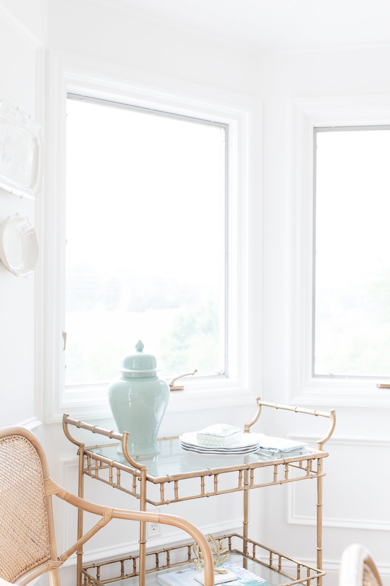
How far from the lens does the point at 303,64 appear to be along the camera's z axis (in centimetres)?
280

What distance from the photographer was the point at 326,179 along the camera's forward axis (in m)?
2.88

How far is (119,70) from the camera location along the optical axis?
2415 millimetres

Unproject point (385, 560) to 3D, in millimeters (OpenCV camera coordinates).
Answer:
(851, 1192, 2644)

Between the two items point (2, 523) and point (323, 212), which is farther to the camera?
point (323, 212)

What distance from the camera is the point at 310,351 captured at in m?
2.80

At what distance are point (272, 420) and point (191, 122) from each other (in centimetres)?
141

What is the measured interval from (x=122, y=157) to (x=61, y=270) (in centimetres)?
60

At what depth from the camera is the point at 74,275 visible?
7.93 feet

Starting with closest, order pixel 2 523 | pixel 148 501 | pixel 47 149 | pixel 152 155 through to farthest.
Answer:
pixel 2 523 → pixel 148 501 → pixel 47 149 → pixel 152 155

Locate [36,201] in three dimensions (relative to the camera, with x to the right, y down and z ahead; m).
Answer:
(-0.57, -0.33, 2.18)

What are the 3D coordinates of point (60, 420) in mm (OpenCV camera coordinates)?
(-504, 476, 2219)

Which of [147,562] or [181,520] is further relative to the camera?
[147,562]

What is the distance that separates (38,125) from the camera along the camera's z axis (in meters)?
2.03

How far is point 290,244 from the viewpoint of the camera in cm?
278

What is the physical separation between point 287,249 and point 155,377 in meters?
1.02

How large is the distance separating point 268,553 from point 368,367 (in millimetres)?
979

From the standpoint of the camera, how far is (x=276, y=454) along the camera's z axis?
2.17m

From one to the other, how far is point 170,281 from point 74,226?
503 mm

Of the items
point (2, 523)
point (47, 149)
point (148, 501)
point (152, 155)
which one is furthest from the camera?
point (152, 155)

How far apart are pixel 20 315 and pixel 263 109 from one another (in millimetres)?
1526

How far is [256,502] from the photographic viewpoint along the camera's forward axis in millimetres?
2745
